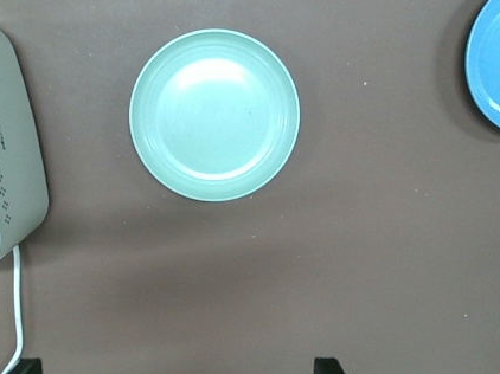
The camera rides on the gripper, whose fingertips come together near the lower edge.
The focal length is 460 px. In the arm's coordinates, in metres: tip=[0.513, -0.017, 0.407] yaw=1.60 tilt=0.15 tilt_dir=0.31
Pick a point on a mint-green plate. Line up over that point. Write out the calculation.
Mint-green plate: at (216, 115)
Where the gripper would land: (186, 170)
Error right in the image ~ 0.037 m
Error up in the image ~ 0.066 m
Image right, in the arm's axes = (cos(yaw), sin(yaw)) = (cos(1.60), sin(1.60)) = (-0.029, 1.000)
Image up, in the arm's axes = (-sin(yaw), cos(yaw)) = (-1.000, -0.029)
Move = error right * image right + error up * image up = 0.037 * (-0.029, 1.000) + 0.066 * (-1.000, -0.029) = (-0.067, 0.035) m
New position = tip + move = (0.513, -0.017) + (-0.067, 0.035) = (0.446, 0.018) m
Distance to move = sqrt((-0.067)**2 + 0.035**2) = 0.076 m
Lined up already (within 0.02 m)? 0.076 >= 0.02, so no
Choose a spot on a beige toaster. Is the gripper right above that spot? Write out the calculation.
Beige toaster: at (4, 141)
Where the gripper would land: (186, 170)
Error right in the image ~ -0.170 m
Error up in the image ~ 0.053 m
Image right, in the arm's axes = (cos(yaw), sin(yaw)) = (cos(1.60), sin(1.60)) = (-0.029, 1.000)
Image up, in the arm's axes = (-sin(yaw), cos(yaw)) = (-1.000, -0.029)
Move = error right * image right + error up * image up = -0.170 * (-0.029, 1.000) + 0.053 * (-1.000, -0.029) = (-0.048, -0.172) m
New position = tip + move = (0.513, -0.017) + (-0.048, -0.172) = (0.465, -0.189) m
Distance to move = sqrt((-0.048)**2 + (-0.172)**2) = 0.179 m
Lined up (within 0.02 m)? 0.179 >= 0.02, so no
